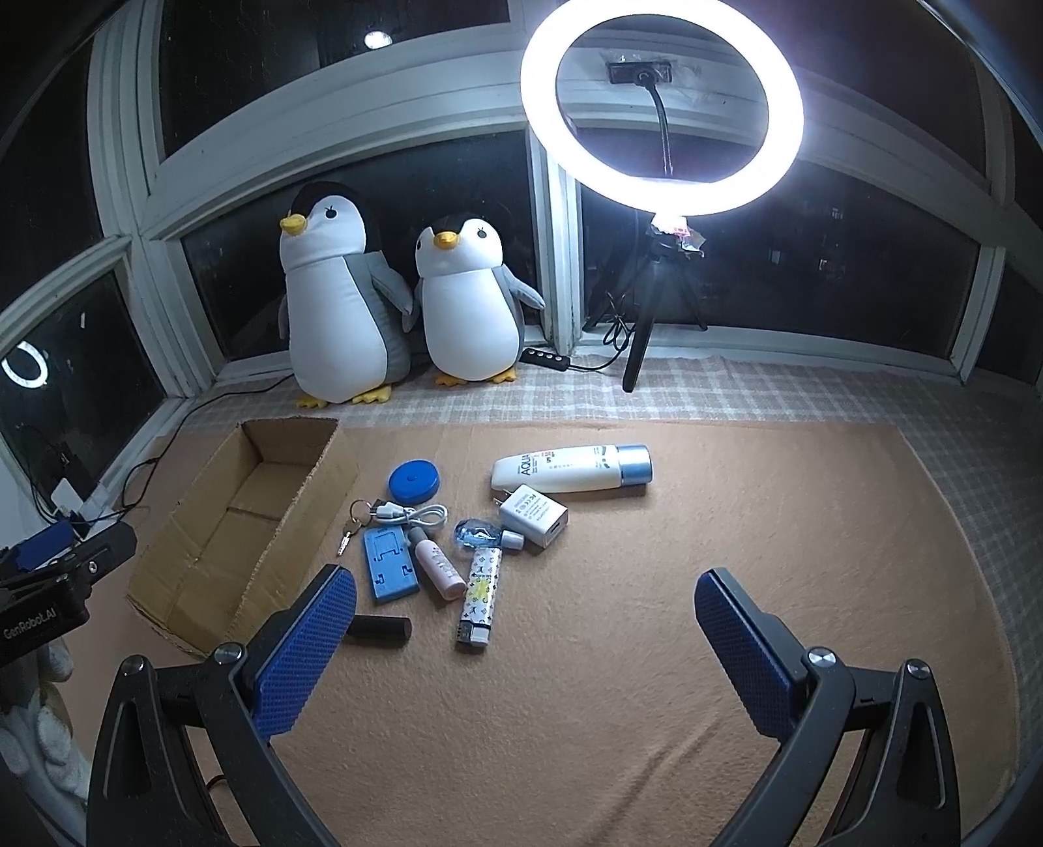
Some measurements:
> What is the direct line distance between the pink bottle located at column 429, row 554 and the white tube located at column 606, row 466? Report lengths in millimetres.
167 mm
> How wide is the white charger plug where the fingers would close on it? Report lengths in millimetres.
37 mm
> Do you think the white tube located at column 606, row 466 or the white charger plug is bigger in real life?
the white tube
> what depth is the white charger plug at
Report lengths in millimetres.
322 mm
